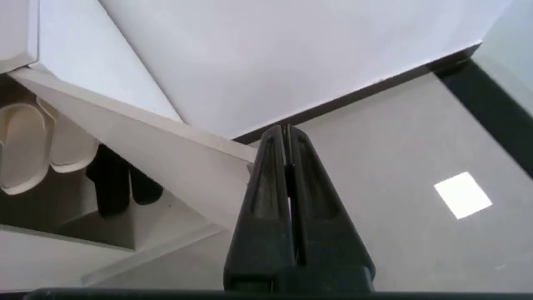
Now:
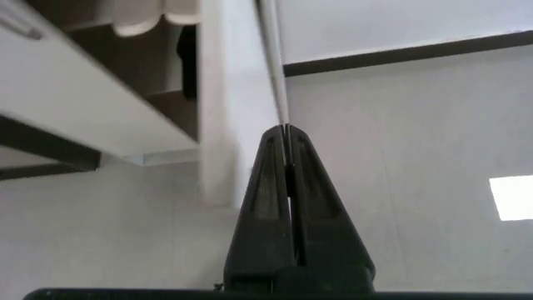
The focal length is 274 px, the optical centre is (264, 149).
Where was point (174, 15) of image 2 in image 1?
[61, 167]
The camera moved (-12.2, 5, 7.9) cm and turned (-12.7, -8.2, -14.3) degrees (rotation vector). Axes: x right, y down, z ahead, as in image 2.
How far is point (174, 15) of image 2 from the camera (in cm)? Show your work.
Same point in image 1: (61, 167)
Lens distortion: small
Corrected for the turn = (61, 167) rotated by (12.7, 8.2, 14.3) degrees = (120, 64)
Disparity in x = 120 - 174 = -54 px
Pixels from centre = 120 - 264 = -144 px
Depth = (focal length * move right - pixels from centre * move ahead) / disparity = (274 * (-12.2) - (-144) * 7.9) / (-54) = (-3342.8 - (-1137.6)) / (-54) = -2205.2 / (-54) = 40.8 cm
